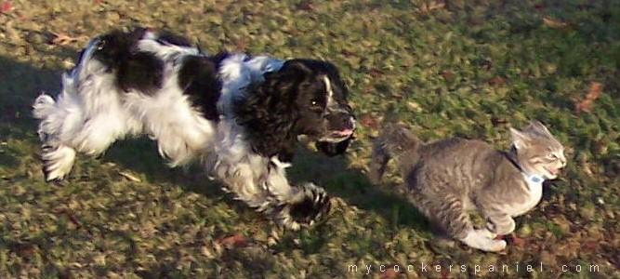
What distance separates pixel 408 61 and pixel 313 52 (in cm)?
73

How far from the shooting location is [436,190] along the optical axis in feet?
13.5

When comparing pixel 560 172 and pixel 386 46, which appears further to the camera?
pixel 386 46

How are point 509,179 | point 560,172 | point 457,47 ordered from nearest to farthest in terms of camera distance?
point 509,179 < point 560,172 < point 457,47

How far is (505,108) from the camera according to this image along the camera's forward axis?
19.0ft

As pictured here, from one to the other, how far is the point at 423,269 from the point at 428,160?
551mm

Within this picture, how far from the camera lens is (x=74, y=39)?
270 inches

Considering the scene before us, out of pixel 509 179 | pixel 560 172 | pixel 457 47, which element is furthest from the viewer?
pixel 457 47

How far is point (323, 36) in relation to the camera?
6918 mm

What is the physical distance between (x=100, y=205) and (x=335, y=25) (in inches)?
115

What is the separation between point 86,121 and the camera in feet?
15.2

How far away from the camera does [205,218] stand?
472 cm

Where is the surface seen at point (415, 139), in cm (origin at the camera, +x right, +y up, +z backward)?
(51, 0, -427)

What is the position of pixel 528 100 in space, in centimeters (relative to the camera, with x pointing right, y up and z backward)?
(147, 26, -592)

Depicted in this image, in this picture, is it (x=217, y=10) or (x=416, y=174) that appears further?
(x=217, y=10)

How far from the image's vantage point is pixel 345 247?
4.44m

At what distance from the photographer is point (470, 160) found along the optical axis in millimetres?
4094

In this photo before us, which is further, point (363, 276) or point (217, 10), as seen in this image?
point (217, 10)

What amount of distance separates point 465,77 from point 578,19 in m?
1.39

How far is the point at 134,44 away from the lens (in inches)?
177

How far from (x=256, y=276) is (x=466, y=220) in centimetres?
104

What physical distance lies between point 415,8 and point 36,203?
3.78 metres

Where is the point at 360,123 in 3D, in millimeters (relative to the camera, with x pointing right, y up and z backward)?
(320, 104, -5609)
